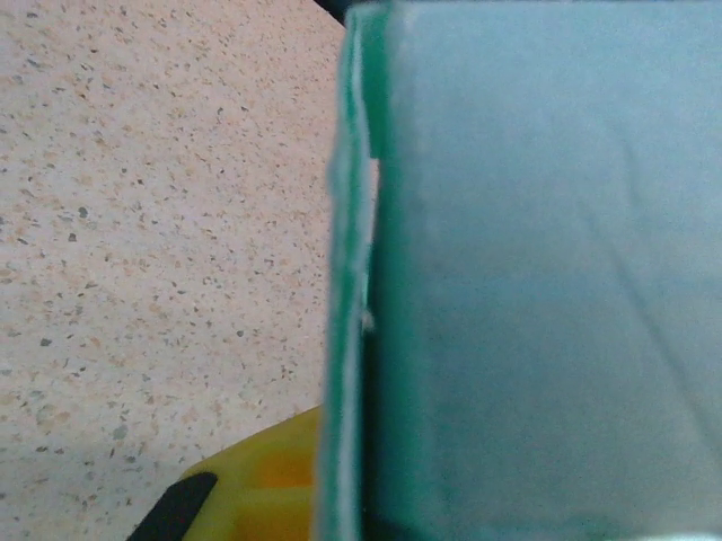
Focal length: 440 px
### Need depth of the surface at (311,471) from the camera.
0.071 metres

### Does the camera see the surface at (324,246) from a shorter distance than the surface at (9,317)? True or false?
false

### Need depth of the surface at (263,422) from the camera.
0.191 metres

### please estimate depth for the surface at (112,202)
0.178 metres

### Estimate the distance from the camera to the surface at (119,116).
0.195 metres

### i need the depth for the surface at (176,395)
0.169 metres

